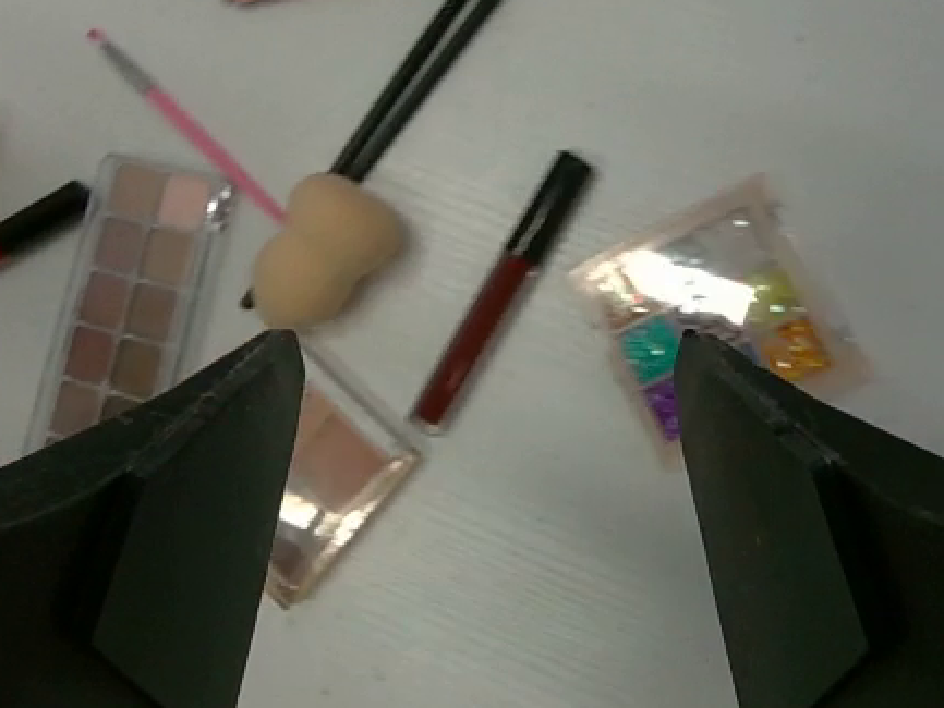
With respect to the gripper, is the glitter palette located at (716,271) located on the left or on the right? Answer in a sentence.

Relative to the end effector, the glitter palette located at (716,271) falls on the right.

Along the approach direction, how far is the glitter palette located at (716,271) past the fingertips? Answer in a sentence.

Counting only the direction the gripper points, the glitter palette located at (716,271) is ahead of the jaw tips by 3.5 inches.

